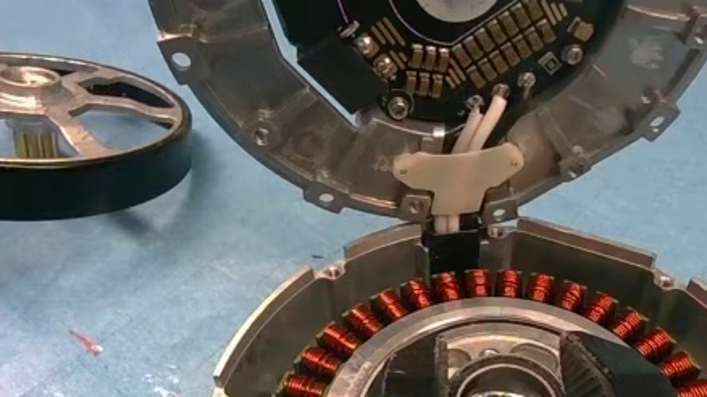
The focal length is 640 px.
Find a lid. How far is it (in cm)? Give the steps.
Position in the image: (339, 29)
Opposite edges: (167, 58), (704, 58)
Size in pixels = 704 − 167 = 537 px
Actual size ≈ 9.1 cm
Depth = focal length × actual size ÷ size in pixels = 640 × 9.1 ÷ 537 = 10.8 cm
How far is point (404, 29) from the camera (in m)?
0.107
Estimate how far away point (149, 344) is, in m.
0.152
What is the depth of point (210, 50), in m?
0.100
